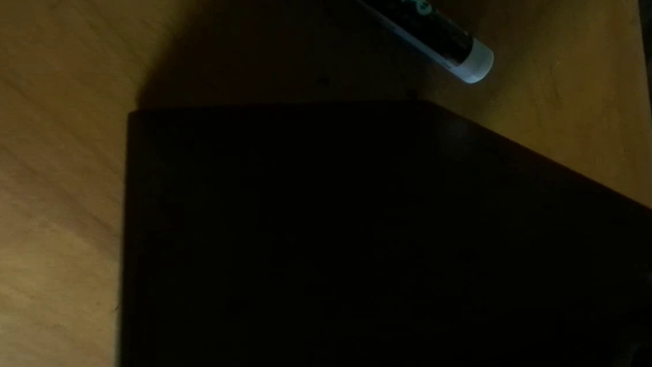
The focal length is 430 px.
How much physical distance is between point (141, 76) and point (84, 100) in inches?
0.85

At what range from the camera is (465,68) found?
19.3 cm

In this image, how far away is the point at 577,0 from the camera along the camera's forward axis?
220 millimetres

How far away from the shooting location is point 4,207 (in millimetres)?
165

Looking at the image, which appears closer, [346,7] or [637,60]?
[346,7]

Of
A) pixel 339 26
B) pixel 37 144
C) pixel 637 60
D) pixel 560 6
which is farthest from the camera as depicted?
pixel 637 60

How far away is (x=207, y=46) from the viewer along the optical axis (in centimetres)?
16.5

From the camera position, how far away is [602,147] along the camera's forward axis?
11.10 inches

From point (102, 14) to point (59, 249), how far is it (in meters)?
0.096

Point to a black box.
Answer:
(272, 174)

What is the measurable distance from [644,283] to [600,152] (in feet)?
0.776

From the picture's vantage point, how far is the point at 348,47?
186mm

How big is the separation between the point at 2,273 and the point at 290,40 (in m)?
0.148

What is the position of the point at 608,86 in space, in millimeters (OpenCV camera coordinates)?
(176, -60, 258)

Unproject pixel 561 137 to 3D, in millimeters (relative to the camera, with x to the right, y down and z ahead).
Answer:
(149, -29, 262)

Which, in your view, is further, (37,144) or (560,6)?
(560,6)

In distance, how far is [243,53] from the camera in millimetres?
171

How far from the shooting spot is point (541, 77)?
0.770 feet
